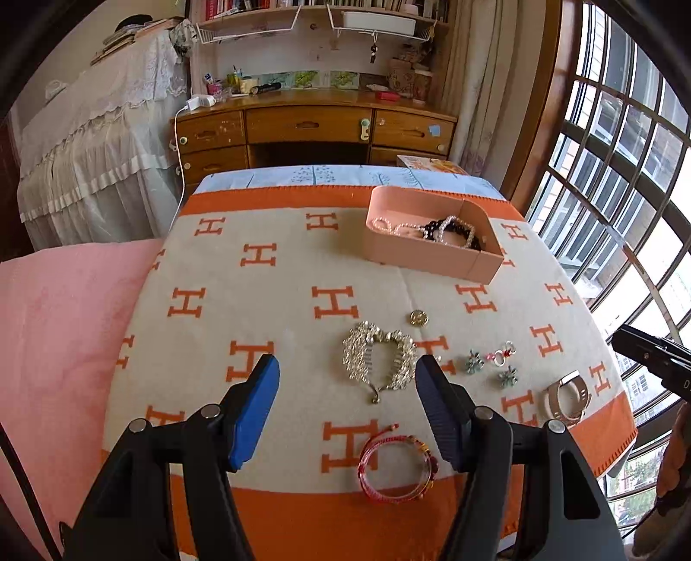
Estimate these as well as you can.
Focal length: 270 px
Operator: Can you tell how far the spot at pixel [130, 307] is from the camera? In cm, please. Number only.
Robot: 40.4
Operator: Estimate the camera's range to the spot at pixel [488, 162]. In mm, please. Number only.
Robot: 891
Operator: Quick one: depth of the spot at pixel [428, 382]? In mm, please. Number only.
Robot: 97
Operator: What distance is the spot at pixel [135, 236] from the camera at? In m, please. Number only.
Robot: 1.041
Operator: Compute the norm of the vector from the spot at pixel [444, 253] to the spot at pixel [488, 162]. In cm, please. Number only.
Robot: 91.3
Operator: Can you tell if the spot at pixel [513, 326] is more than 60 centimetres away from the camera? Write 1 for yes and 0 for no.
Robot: 0
